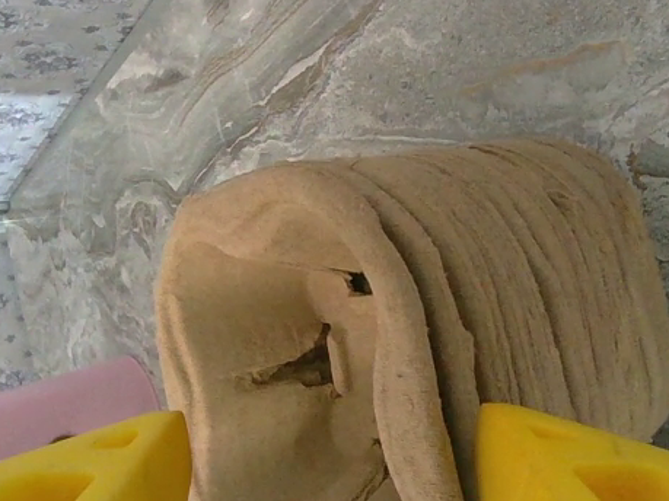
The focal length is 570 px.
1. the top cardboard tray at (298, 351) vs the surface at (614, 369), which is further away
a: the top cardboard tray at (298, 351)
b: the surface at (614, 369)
a
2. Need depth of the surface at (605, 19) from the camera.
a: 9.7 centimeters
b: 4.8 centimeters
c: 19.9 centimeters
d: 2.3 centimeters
c
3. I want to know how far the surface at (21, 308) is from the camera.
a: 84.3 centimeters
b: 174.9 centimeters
a
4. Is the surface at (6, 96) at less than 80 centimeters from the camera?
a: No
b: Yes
b
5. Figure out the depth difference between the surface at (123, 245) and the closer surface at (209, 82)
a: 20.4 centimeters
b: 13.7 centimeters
b
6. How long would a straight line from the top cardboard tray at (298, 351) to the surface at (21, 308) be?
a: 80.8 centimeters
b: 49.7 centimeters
a
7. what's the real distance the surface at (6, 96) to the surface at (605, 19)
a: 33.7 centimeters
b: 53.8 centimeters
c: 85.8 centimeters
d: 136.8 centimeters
b
